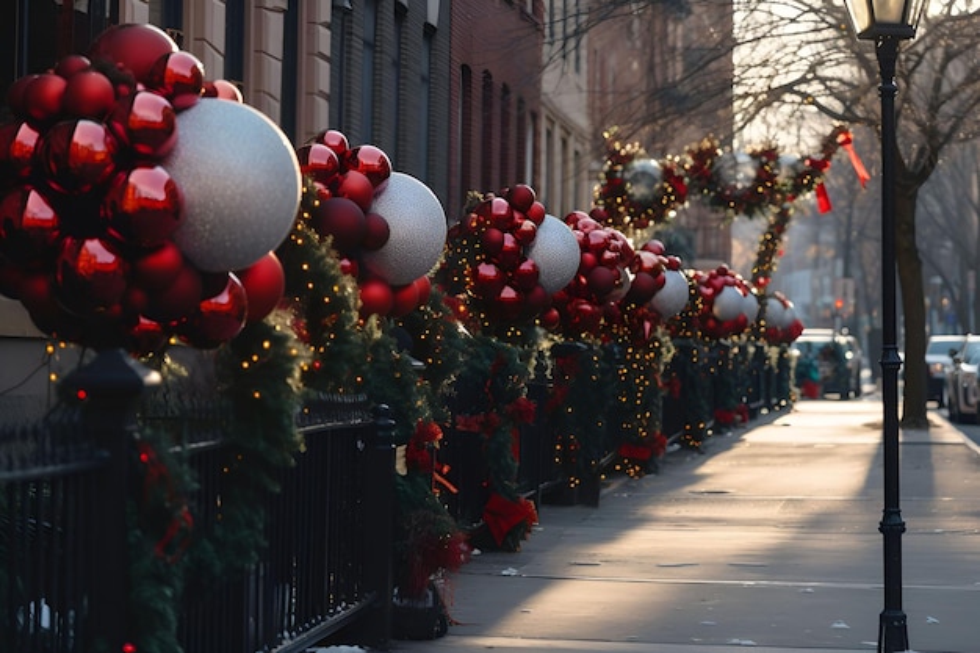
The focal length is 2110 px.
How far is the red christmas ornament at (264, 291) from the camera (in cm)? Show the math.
Edge pixels: (257, 260), (269, 315)
Real size ~ 21.5 cm
Size in the image = sqrt((269 - 257)**2 + (315 - 260)**2) = 56 px
Distance = focal length * real size / size in the image = 2110 * 21.5 / 56 = 810.1 cm
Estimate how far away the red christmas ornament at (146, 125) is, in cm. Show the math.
Edge pixels: (144, 90), (145, 158)
Real size ~ 23.5 cm
Size in the image = sqrt((145 - 144)**2 + (158 - 90)**2) = 68 px
Distance = focal length * real size / size in the image = 2110 * 23.5 / 68 = 729.2 cm
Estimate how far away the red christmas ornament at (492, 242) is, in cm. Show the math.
Edge pixels: (493, 227), (493, 256)
Real size ~ 22.0 cm
Size in the image = 256 - 227 = 29 px
Distance = focal length * real size / size in the image = 2110 * 22.0 / 29 = 1600.7 cm
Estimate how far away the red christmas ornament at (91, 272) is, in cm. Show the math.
Edge pixels: (90, 238), (90, 315)
Real size ~ 27.4 cm
Size in the image = 315 - 238 = 77 px
Distance = focal length * real size / size in the image = 2110 * 27.4 / 77 = 750.8 cm
